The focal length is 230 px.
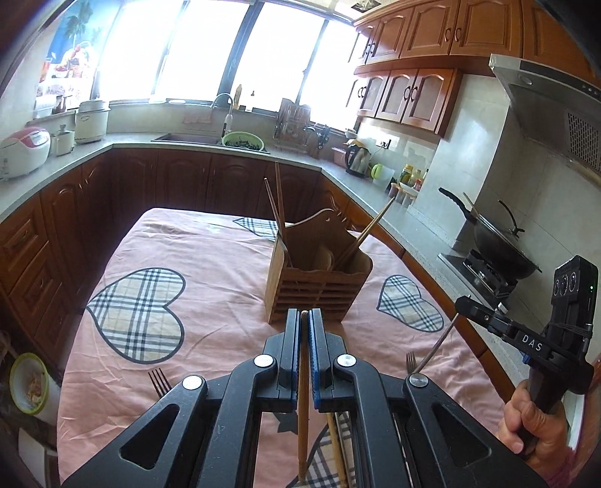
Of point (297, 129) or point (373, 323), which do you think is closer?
point (373, 323)

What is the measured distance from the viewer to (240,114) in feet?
5.122

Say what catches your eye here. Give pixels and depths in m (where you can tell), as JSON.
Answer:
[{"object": "wooden utensil holder", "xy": [317, 279], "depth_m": 0.342}, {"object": "pink-clothed tabletop", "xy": [209, 300], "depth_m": 0.371}, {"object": "wooden chopstick", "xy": [303, 398]}]

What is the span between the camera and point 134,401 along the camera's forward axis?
18.2 centimetres

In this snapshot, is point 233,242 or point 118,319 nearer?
point 118,319

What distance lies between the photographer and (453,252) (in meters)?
0.840

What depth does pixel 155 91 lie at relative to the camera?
131.8cm

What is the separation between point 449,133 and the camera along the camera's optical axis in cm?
87.4

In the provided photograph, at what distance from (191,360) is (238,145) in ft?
5.060

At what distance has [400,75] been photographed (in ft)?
3.499

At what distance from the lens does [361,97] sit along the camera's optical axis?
1507 millimetres

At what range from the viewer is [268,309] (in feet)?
1.245

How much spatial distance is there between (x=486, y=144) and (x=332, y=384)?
3.730 ft

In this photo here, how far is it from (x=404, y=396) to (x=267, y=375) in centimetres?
4.4

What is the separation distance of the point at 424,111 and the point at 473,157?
420mm

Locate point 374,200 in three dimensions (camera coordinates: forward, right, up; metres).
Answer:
(1.114, 0.358, 0.288)

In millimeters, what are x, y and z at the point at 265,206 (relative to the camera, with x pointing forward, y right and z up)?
(1530, -261, 346)

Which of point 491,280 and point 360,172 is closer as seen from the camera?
point 491,280
